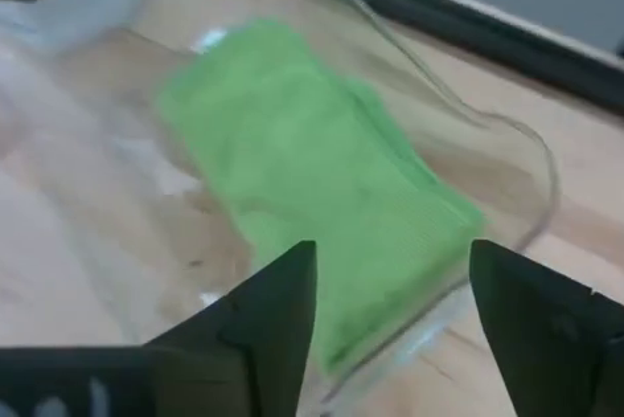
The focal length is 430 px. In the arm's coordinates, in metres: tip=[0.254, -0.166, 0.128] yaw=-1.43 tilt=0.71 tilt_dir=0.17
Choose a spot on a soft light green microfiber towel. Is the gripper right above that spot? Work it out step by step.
Soft light green microfiber towel: at (317, 176)
Where the gripper would land: (379, 300)
Gap right in the picture ≈ -0.036 m
Gap up in the picture ≈ 0.070 m
Picture right, in the arm's axes = (cos(yaw), sin(yaw)) = (cos(-1.43), sin(-1.43)) = (0.140, -0.990)
Picture up, in the arm's axes = (-sin(yaw), cos(yaw)) = (0.990, 0.140)
Move = gap right × picture right + gap up × picture up = -0.036 × (0.140, -0.990) + 0.070 × (0.990, 0.140) = (0.064, 0.045) m
New position = tip + move = (0.254, -0.166) + (0.064, 0.045) = (0.318, -0.121) m
Length of the move = √(0.064² + 0.045²) = 0.078 m
Lined up (within 0.02 m)? 0.078 ≥ 0.02, so no
